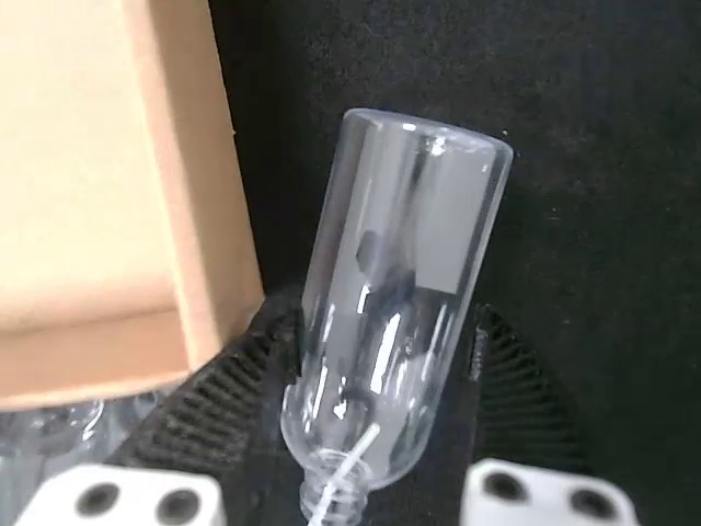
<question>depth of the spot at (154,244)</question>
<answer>around 15.5 centimeters</answer>
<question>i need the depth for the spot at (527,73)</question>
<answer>around 14.0 centimeters</answer>
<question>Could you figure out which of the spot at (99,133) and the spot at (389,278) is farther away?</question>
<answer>the spot at (99,133)</answer>
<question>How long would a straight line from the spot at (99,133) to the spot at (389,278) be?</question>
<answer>around 9.8 centimeters</answer>
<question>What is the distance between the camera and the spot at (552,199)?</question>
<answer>around 14.6 centimeters</answer>
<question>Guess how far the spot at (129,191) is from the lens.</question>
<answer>around 15.3 centimeters</answer>
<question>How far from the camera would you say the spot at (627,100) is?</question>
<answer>around 14.1 centimeters</answer>
